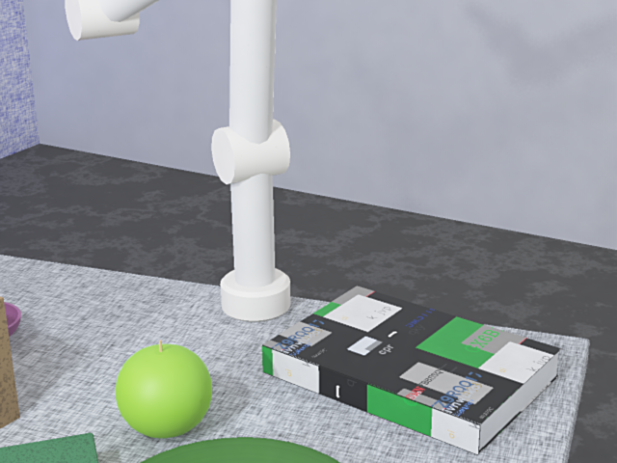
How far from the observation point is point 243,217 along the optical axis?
3.495 feet

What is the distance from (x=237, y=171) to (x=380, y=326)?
0.208 m

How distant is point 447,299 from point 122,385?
226.9cm

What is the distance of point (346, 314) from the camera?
1044 mm

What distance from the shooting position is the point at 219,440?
0.851 metres

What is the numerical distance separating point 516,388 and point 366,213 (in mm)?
2810

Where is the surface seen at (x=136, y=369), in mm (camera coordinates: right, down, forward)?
(-144, 116, 870)

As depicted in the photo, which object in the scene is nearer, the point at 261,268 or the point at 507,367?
the point at 507,367

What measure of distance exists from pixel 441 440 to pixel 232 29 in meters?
0.426

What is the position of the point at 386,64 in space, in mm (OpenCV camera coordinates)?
(267, -575, 3571)

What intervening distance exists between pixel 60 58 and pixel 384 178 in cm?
151.6

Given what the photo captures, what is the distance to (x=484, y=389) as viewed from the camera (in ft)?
2.983

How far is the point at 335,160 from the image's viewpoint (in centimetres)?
380.8

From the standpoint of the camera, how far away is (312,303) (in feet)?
3.728

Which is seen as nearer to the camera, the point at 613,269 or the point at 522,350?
the point at 522,350

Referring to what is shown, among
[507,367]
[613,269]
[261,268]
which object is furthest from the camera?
[613,269]

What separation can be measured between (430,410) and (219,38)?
10.320 feet

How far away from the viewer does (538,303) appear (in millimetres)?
3038

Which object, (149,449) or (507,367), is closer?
(149,449)

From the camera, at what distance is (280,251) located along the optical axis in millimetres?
3413

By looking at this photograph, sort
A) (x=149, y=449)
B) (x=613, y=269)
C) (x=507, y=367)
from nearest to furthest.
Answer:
(x=149, y=449)
(x=507, y=367)
(x=613, y=269)

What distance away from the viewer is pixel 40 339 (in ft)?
3.506

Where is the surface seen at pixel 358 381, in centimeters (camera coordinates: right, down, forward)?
(4.4, 13.4, 92.7)
